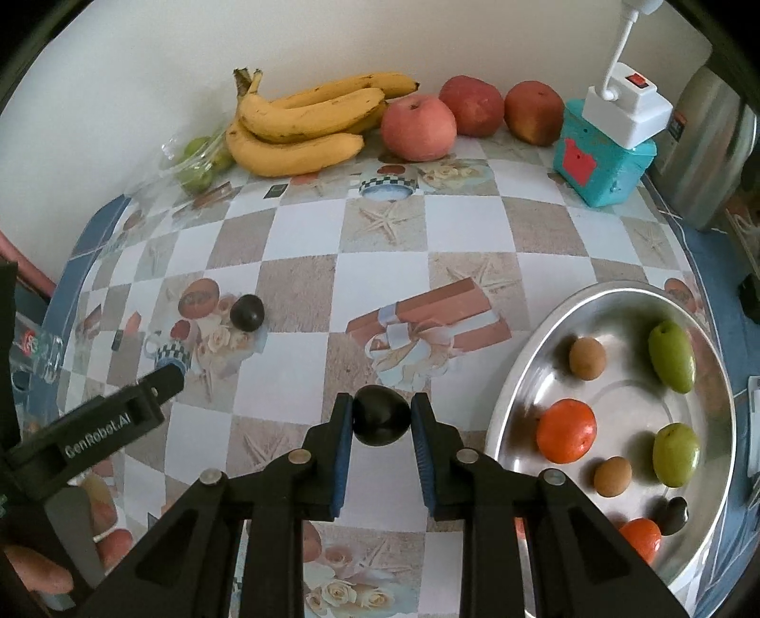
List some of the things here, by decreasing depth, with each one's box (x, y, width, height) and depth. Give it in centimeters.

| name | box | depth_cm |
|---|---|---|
| green fruit | [181, 136, 30, 25] | 30.9 |
| green fruit | [176, 164, 38, 30] | 27.2 |
| yellow banana bunch | [226, 116, 138, 61] | 25.2 |
| yellow banana bunch | [271, 72, 148, 36] | 22.7 |
| yellow banana bunch | [238, 70, 147, 74] | 22.6 |
| red apple | [439, 75, 64, 62] | 22.2 |
| red apple | [504, 81, 60, 65] | 21.3 |
| red apple | [381, 94, 75, 68] | 21.0 |
| brown round nut | [569, 338, 37, 43] | 14.1 |
| red tomato | [536, 399, 61, 65] | 12.0 |

